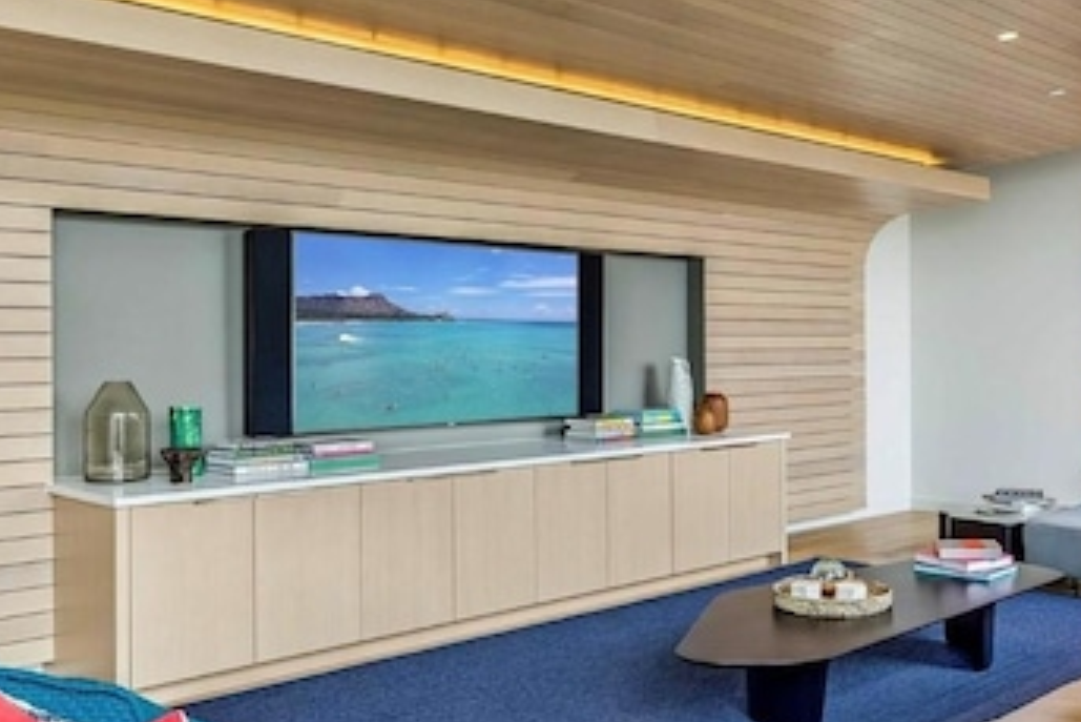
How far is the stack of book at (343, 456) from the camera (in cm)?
481.8
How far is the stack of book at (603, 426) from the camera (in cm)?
608.6
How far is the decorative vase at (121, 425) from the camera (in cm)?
440.2
